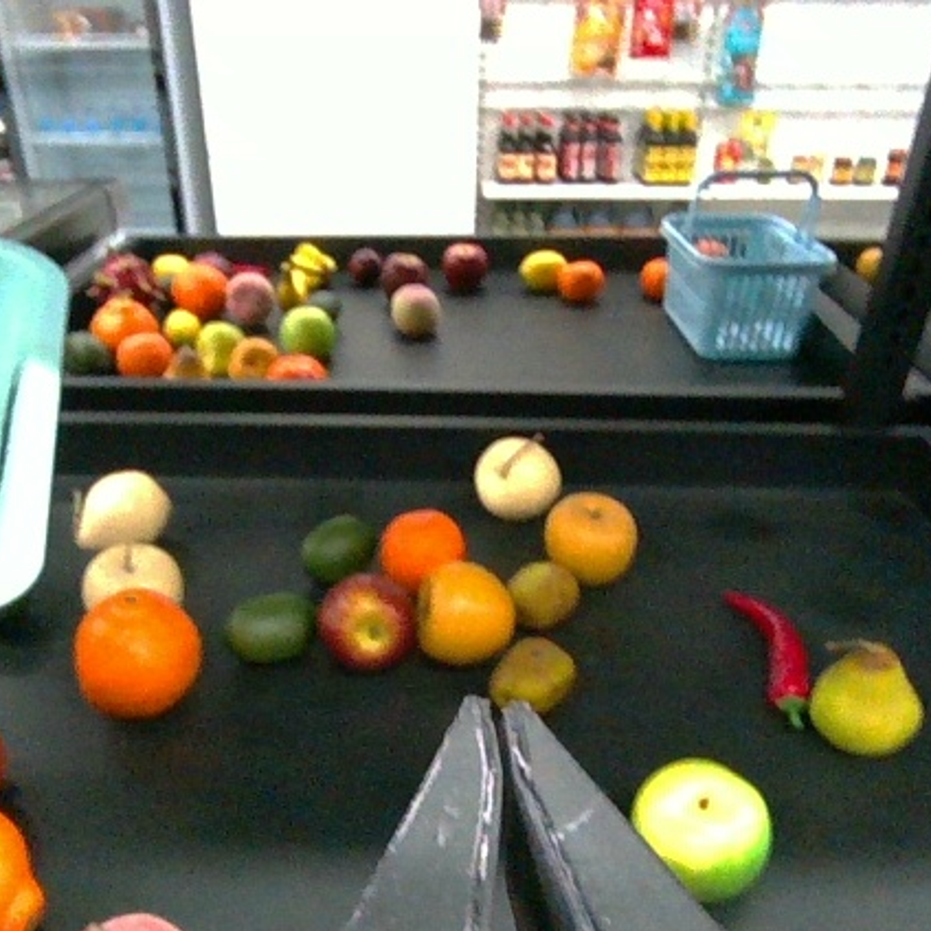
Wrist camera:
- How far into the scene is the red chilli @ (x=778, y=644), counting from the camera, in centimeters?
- 75.5 cm
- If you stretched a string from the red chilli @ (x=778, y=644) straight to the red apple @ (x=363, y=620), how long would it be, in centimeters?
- 36.0 cm
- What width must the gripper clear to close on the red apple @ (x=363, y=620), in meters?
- 0.081 m
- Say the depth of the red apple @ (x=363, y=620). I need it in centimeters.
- 72.5 cm
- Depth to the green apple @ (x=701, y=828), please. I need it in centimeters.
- 55.0 cm
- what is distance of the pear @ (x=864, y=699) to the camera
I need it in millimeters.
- 652 mm
